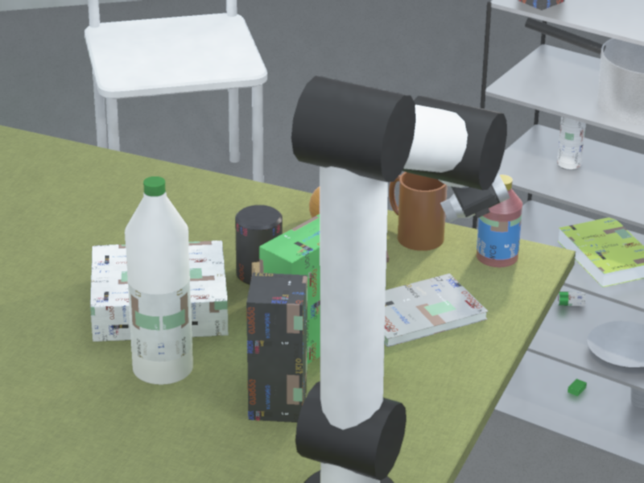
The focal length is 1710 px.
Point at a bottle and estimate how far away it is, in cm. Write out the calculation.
Position in the image: (501, 231)
Edges: (478, 219), (521, 222)
Size in the image = √((521 - 478)² + (222 - 219)²) = 43 px
Physical size ≈ 6.8 cm
Depth = focal length × physical size / size in the image = 1710 × 6.8 / 43 = 270.4 cm
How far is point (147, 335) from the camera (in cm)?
242.7
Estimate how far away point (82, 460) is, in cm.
231.8
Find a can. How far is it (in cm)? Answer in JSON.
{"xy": [253, 235], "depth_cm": 264.0}
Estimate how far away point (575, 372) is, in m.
4.089
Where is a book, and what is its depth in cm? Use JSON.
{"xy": [428, 309], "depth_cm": 261.4}
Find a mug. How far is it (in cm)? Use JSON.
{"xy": [419, 211], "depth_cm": 275.0}
